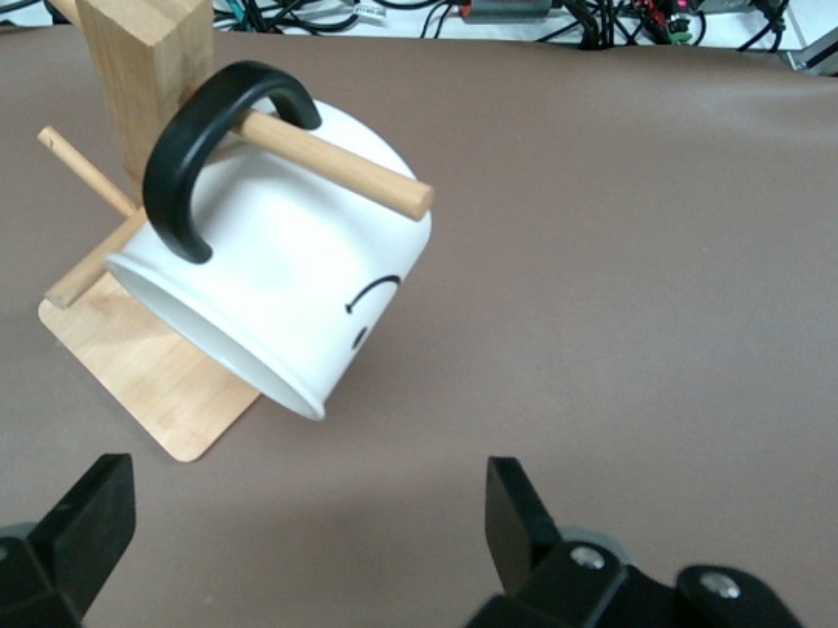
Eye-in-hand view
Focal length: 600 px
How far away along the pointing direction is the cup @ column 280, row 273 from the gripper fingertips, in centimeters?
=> 2.6 centimeters
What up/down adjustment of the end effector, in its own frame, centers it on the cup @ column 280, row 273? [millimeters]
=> 57 millimeters up
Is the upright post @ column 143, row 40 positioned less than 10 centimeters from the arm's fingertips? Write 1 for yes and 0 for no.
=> 0
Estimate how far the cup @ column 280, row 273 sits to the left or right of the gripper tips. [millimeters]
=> 11 millimeters left
